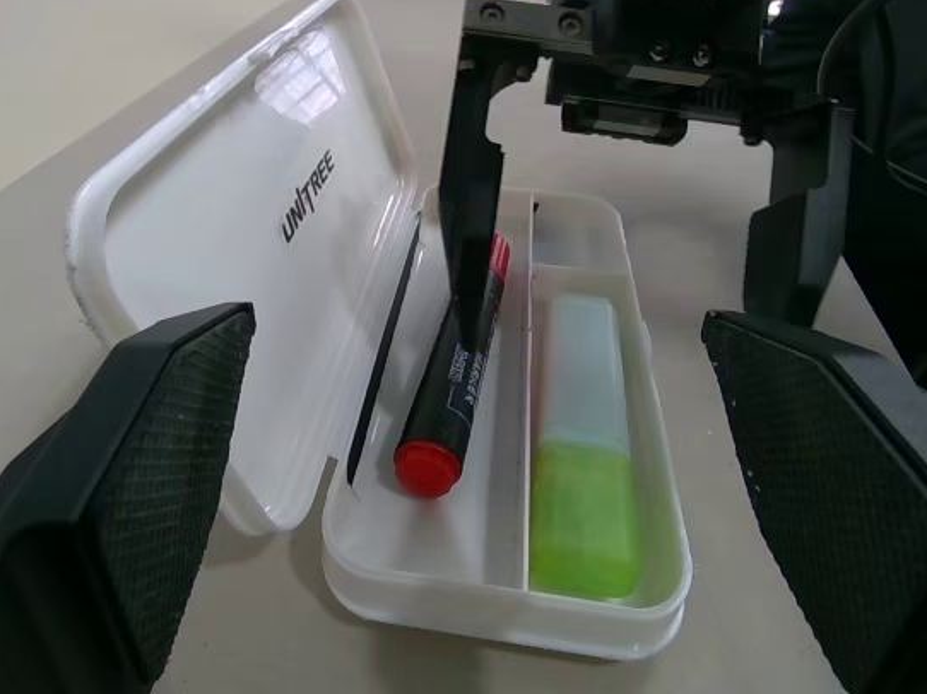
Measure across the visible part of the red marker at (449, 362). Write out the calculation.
True size ≈ 1.6 cm
Opposite edges: (431, 356), (483, 373)
Size in pixels = √((483 - 431)² + (373 - 356)²) = 55 px
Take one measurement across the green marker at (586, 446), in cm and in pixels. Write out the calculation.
True size ≈ 2.5 cm
Opposite edges: (537, 446), (628, 446)
Size in pixels = 628 - 537 = 91 px
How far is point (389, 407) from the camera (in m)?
0.20
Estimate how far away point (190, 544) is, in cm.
7.7
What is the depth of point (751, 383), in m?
0.09
